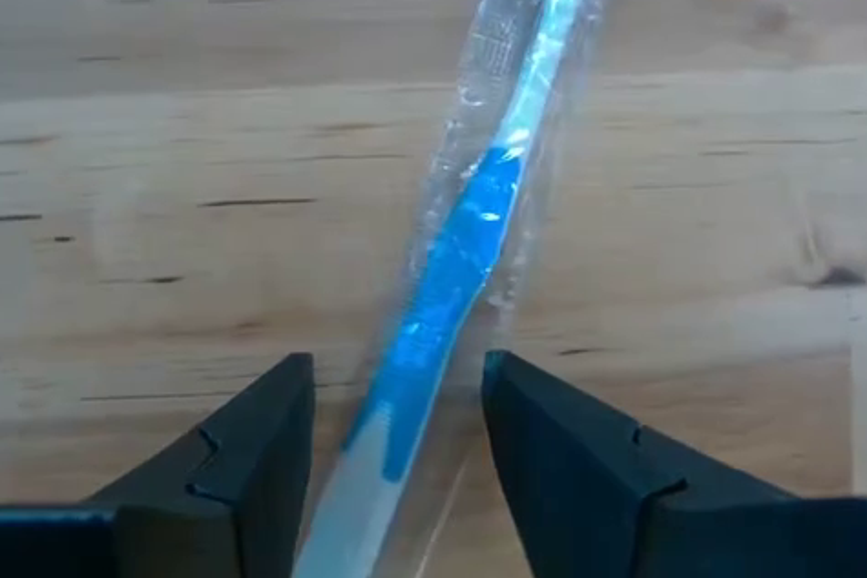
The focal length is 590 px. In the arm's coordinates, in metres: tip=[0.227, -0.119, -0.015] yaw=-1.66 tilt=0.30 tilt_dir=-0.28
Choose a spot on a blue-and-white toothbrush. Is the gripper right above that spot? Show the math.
Blue-and-white toothbrush: pixel (365, 484)
Spot straight below the gripper: (407, 368)
Error right in the image ≈ -0.007 m
Error up in the image ≈ -0.022 m
Image right, in the arm's axes = (cos(yaw), sin(yaw)) = (cos(-1.66), sin(-1.66)) = (-0.089, -0.996)
Image up, in the arm's axes = (-sin(yaw), cos(yaw)) = (0.996, -0.089)
Move = error right * image right + error up * image up = -0.007 * (-0.089, -0.996) + (-0.022) * (0.996, -0.089) = (-0.021, 0.009) m
Target = tip + move = (0.227, -0.119) + (-0.021, 0.009) = (0.206, -0.110) m
Distance to move = sqrt((-0.021)^2 + 0.009^2) = 0.023 m
Lined up (within 0.02 m)? 0.023 >= 0.02, so no
